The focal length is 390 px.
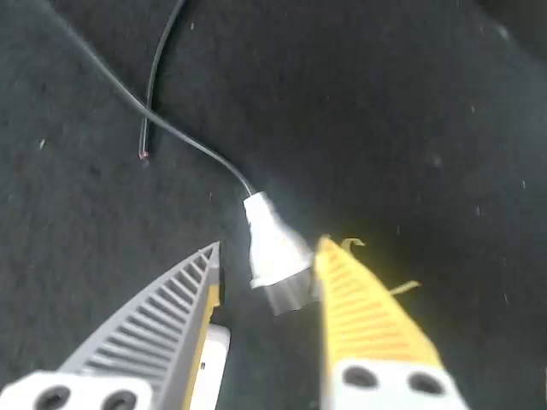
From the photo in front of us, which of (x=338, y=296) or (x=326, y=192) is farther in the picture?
(x=326, y=192)

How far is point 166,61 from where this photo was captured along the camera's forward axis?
180mm

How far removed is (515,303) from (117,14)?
0.744 feet

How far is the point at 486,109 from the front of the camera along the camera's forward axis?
17.5 centimetres

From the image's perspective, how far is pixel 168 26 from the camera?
179 millimetres

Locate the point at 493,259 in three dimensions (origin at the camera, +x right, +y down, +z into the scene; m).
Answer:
(0.105, 0.028, 0.179)

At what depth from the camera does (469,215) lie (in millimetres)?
178

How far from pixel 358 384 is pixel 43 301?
0.168 meters

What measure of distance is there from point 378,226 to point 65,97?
158 mm

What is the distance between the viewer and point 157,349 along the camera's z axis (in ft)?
0.272

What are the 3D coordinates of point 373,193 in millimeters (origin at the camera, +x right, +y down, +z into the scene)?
(51, -3, 180)

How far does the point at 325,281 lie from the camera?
0.110 meters

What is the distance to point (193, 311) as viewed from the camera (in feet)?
0.312

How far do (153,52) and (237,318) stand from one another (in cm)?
13.0

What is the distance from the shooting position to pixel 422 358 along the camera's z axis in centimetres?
8.0

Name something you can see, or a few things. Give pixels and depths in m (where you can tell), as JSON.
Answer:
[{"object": "white plug", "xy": [271, 251], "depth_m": 0.149}, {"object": "thin black cord", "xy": [189, 140]}]

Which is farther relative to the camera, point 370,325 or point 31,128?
point 31,128
